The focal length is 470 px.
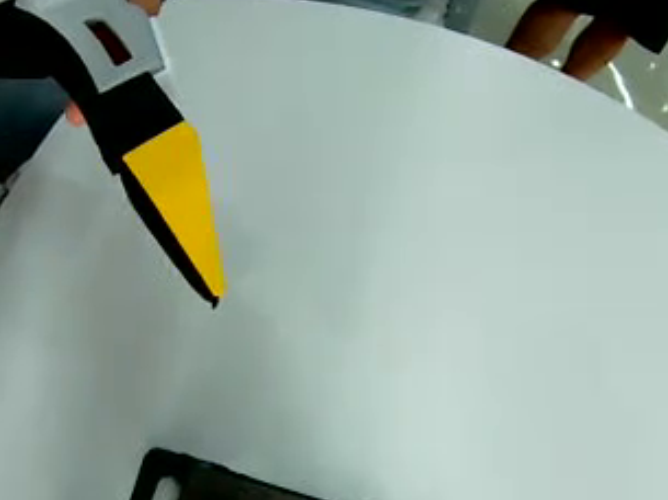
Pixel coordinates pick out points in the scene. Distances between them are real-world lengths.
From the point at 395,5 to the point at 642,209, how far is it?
993 mm

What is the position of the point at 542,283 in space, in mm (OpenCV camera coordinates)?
(118, 14, 245)

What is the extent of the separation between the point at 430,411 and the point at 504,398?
1.60 inches

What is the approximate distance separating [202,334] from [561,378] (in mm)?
185

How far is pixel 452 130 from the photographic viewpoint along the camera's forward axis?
300 mm

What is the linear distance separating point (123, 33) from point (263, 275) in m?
0.138

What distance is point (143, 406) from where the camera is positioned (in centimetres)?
18.6

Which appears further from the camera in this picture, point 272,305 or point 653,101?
point 653,101

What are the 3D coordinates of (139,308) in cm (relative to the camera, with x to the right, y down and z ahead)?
(-9.5, 2.5, 21.1)

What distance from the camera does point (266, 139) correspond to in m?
0.276

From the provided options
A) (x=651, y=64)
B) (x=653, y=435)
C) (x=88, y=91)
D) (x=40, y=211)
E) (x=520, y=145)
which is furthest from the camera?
(x=651, y=64)

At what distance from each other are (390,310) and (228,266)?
8.3 centimetres

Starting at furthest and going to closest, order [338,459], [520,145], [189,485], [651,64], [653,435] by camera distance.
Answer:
[651,64] > [520,145] > [653,435] > [338,459] > [189,485]

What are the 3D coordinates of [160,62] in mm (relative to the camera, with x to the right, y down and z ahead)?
(-47, -57, 120)

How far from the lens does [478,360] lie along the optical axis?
0.216 meters

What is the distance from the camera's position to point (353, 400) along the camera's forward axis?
7.84 inches

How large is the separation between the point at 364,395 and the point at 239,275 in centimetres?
8.5

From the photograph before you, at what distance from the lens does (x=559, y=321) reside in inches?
9.24

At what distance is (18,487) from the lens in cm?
15.7

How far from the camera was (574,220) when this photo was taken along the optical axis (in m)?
0.276

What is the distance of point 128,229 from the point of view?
0.234 meters

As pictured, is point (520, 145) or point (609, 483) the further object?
point (520, 145)

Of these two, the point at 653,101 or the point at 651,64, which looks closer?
the point at 653,101
